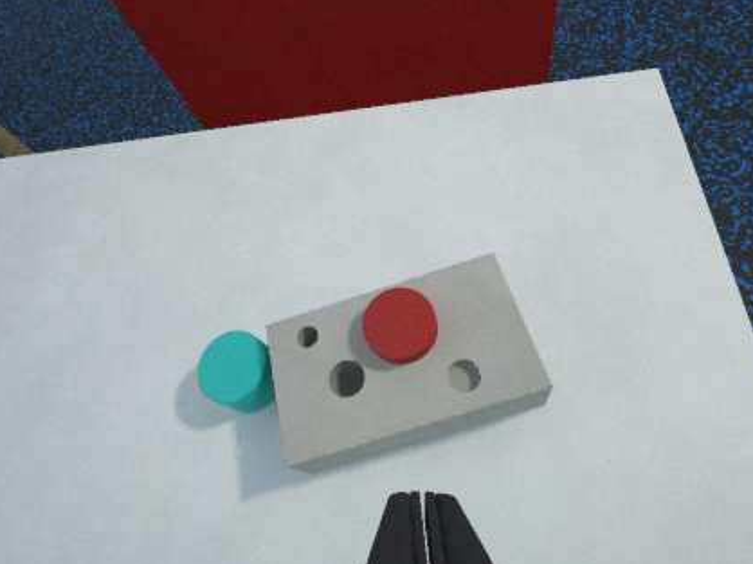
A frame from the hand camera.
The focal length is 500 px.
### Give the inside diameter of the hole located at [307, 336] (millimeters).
10 millimetres

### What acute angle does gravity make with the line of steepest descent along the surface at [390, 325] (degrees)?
90 deg

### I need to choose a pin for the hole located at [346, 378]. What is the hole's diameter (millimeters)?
16 millimetres

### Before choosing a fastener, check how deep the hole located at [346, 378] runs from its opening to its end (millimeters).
18 millimetres

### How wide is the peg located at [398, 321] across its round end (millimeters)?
32 millimetres

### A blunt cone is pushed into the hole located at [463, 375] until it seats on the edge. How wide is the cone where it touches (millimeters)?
14 millimetres

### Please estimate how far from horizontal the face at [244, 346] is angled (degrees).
0 deg

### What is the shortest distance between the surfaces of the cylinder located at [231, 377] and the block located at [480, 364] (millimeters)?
6 millimetres

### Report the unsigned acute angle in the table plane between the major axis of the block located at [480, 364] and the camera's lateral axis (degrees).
14 deg

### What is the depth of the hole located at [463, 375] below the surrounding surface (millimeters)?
5 millimetres

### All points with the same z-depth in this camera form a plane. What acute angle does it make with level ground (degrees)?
27 deg

